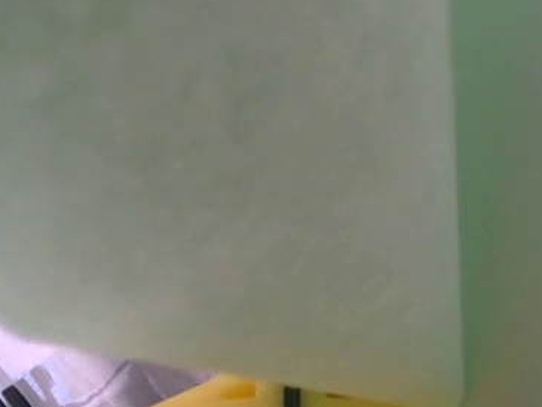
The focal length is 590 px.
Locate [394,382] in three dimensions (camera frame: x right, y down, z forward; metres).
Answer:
(0.016, 0.023, 0.075)

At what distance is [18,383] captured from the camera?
0.479 meters

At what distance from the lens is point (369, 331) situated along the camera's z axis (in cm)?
7.3

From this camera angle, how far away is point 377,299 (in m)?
0.070

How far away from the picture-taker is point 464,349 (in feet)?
0.218

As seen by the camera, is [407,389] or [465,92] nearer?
[465,92]

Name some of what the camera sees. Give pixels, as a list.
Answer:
- sheet (187, 79)

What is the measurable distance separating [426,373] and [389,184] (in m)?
0.026

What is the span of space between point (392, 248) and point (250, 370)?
0.098ft

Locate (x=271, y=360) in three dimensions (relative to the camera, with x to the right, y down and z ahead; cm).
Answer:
(0.0, 2.1, 8.0)

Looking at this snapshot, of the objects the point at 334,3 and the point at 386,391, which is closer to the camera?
the point at 334,3

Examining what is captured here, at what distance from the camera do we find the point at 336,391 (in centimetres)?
8.1

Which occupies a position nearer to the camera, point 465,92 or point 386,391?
point 465,92

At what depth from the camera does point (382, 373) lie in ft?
0.247

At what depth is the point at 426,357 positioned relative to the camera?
2.79 inches

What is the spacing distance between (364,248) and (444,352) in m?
0.016

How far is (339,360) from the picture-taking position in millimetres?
77

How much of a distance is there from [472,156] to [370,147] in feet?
0.038
